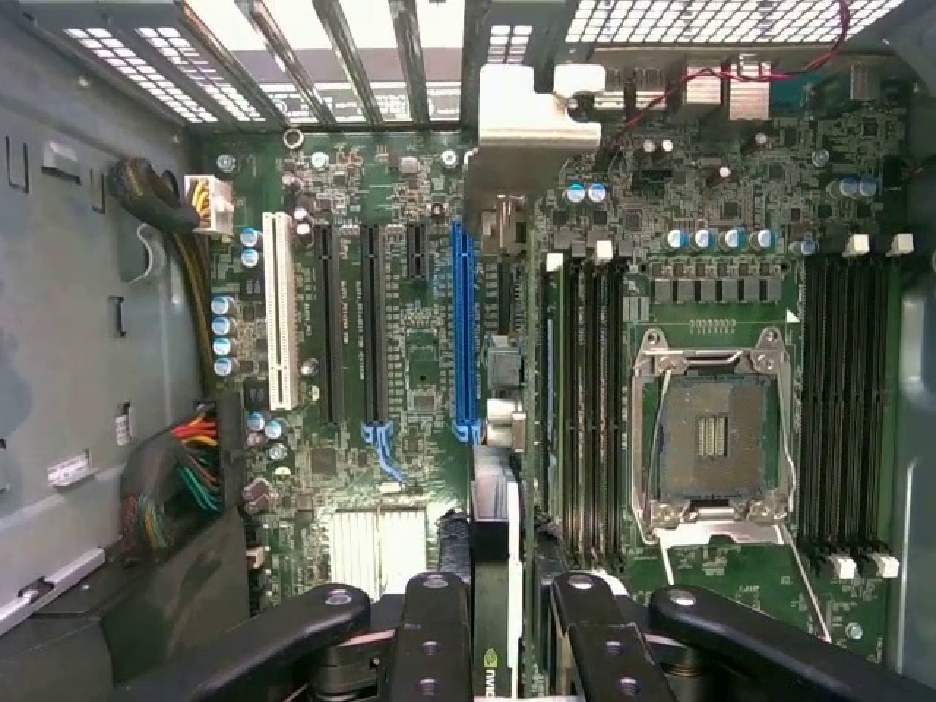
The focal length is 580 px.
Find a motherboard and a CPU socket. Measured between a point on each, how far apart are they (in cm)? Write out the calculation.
Motherboard: at (688, 291), depth: about 25.9 cm
CPU socket: at (712, 471), depth: about 27.0 cm
Gap in the image plane: about 8.5 cm
Depth gap = 27.0 - 25.9 = 1.1 cm
Straight-line distance = sqrt(gap in the image plane^2 + depth gap^2) = sqrt(8.5^2 + 1.1^2) = 8.6 cm
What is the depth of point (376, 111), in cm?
23.8
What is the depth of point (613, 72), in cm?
24.0
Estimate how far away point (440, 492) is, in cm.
26.9
